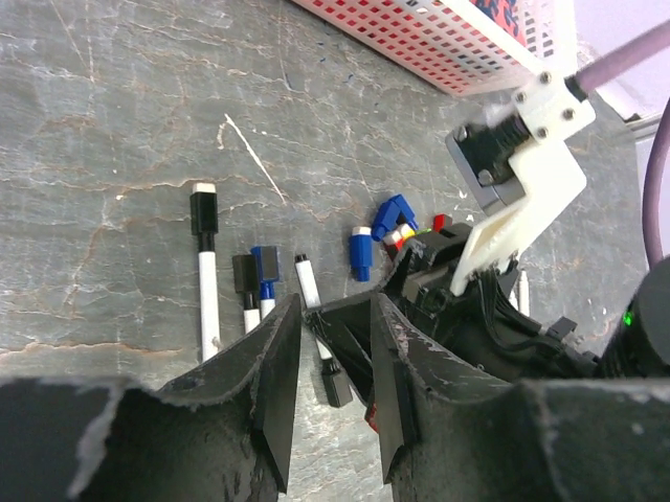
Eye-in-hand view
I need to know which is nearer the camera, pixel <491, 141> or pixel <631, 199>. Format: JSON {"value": "pixel <491, 141>"}
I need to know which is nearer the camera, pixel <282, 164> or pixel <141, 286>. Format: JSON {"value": "pixel <141, 286>"}
